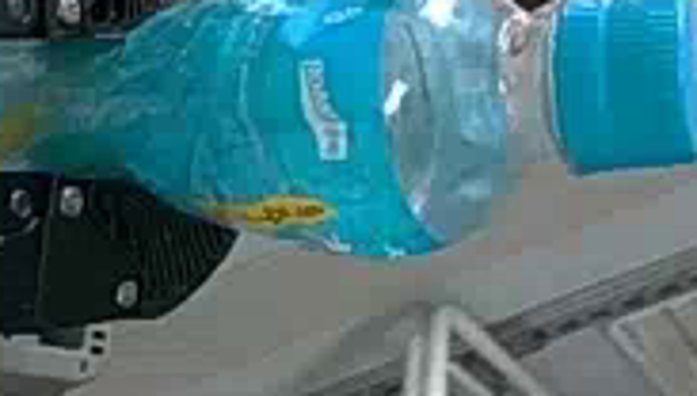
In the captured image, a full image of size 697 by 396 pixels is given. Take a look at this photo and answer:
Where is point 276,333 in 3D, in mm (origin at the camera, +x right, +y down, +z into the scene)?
(-28, 54, 355)

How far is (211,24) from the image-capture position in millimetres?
127

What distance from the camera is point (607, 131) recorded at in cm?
11.3

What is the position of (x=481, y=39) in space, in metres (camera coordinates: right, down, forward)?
(0.019, -0.023, 0.118)

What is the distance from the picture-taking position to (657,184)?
0.886ft

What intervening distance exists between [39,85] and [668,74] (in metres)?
0.102

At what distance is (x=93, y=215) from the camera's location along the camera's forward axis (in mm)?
146

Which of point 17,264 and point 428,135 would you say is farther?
point 17,264

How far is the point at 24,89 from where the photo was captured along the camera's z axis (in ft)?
0.486

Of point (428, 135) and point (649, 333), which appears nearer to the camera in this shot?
point (428, 135)

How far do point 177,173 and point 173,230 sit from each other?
1.14 inches

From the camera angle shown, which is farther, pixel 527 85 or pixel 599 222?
pixel 599 222

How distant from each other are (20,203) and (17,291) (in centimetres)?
1.4

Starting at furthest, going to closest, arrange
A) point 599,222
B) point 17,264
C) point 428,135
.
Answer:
point 599,222
point 17,264
point 428,135

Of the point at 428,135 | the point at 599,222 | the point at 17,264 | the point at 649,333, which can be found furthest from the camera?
the point at 649,333

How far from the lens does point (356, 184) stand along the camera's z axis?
0.384 feet

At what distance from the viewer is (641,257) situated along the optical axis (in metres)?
0.296

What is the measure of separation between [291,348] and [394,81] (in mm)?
264

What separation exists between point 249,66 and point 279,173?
0.016 m

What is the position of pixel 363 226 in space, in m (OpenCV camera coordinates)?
(0.003, 0.004, 0.123)

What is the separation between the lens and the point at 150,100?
133 millimetres

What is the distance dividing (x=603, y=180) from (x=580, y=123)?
167 millimetres

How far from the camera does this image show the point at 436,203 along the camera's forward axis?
0.397 ft
